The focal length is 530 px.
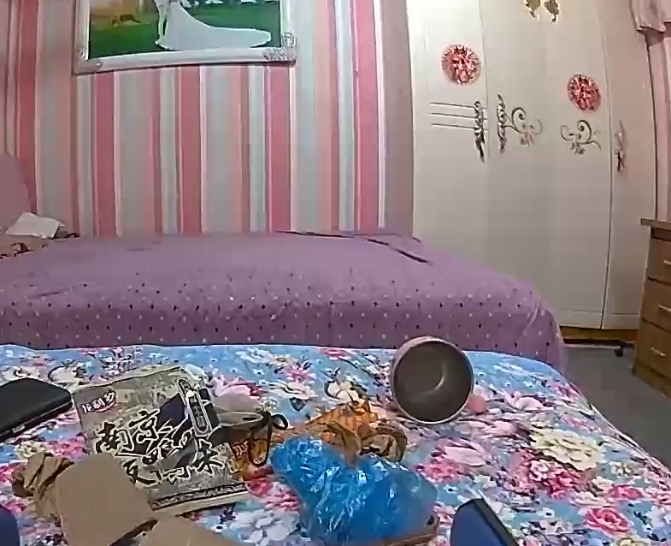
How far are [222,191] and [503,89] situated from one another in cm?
169.3

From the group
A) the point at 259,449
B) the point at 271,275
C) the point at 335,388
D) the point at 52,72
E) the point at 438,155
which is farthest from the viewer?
the point at 52,72

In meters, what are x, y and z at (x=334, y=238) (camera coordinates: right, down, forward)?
(-0.002, -0.159, 2.431)

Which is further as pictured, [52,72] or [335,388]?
[52,72]

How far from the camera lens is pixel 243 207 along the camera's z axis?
3.08 metres

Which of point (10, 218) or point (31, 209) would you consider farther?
point (31, 209)

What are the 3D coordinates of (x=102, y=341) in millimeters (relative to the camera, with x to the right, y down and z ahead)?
(-525, 148, 1107)

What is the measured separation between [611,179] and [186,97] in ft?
8.13

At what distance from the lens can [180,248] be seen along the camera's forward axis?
77.35 inches

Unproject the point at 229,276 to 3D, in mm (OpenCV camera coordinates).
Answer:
(-267, 8, 1323)

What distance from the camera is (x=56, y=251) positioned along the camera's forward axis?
1925 mm

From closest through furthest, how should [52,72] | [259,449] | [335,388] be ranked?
[259,449]
[335,388]
[52,72]

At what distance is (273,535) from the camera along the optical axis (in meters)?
0.29

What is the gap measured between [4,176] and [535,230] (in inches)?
115.92

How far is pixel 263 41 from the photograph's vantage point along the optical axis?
2942 millimetres

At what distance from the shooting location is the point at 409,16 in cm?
246.0

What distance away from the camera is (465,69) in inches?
99.41

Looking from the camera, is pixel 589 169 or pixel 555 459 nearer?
pixel 555 459

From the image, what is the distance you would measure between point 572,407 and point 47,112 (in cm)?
325.7

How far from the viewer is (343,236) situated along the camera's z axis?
2.56 metres

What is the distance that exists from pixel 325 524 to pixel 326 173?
294.4cm

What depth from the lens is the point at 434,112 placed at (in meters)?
2.53

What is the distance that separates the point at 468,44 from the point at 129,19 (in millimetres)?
1951
